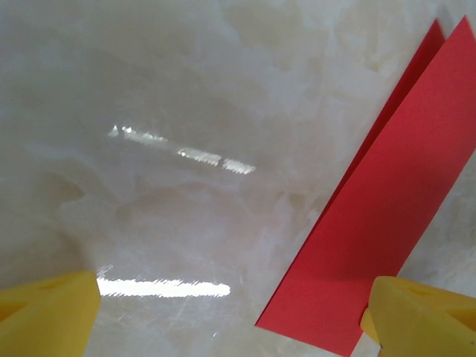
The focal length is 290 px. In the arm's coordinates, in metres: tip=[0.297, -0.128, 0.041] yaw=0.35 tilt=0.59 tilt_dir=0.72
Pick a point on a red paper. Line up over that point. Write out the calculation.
Red paper: pixel (413, 154)
Spot straight below the gripper: (196, 249)
Gap right in the picture ≈ 0.142 m
Gap up in the picture ≈ 0.028 m
Picture right, in the arm's axes = (cos(yaw), sin(yaw)) = (cos(0.35), sin(0.35)) = (0.939, 0.343)
Picture up, in the arm's axes = (-sin(yaw), cos(yaw)) = (-0.343, 0.939)
Move = gap right * picture right + gap up * picture up = 0.142 * (0.939, 0.343) + 0.028 * (-0.343, 0.939) = (0.124, 0.075) m
New position = tip + move = (0.297, -0.128) + (0.124, 0.075) = (0.421, -0.053) m
Distance to move = sqrt(0.124^2 + 0.075^2) = 0.145 m
Already lined up (within 0.02 m)? 0.145 >= 0.02, so no
